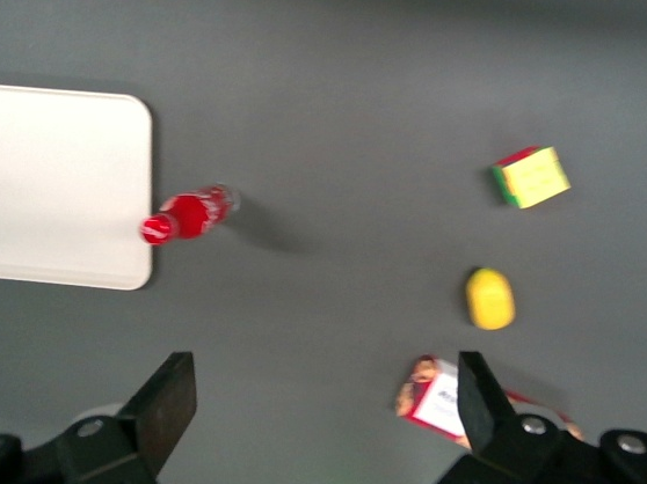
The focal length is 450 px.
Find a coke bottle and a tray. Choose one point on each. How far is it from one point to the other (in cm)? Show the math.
Coke bottle: at (188, 215), depth ≈ 45.0 cm
Tray: at (56, 184), depth ≈ 60.0 cm
Offset in the image plane ≈ 23.8 cm
Depth offset = 60.0 - 45.0 = 15.0 cm
Distance = √(offset in the image plane² + depth offset²) = √(23.8² + 15.0²) = 28.1 cm
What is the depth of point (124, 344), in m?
0.636
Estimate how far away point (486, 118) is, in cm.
57.3
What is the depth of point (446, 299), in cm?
61.2
